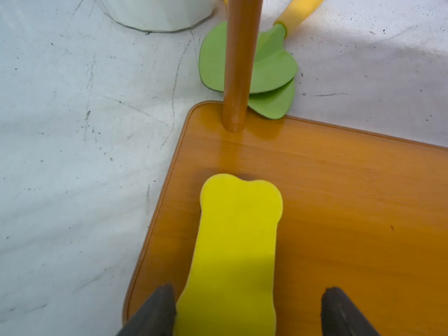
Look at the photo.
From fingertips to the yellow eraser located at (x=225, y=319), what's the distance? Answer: 0.014 m.
